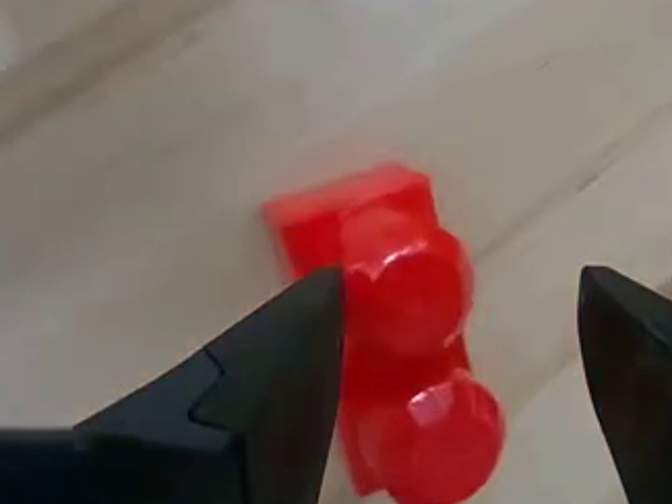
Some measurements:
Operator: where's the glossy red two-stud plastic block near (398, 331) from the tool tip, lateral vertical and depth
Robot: 12 mm to the left, 8 mm down, 3 mm forward
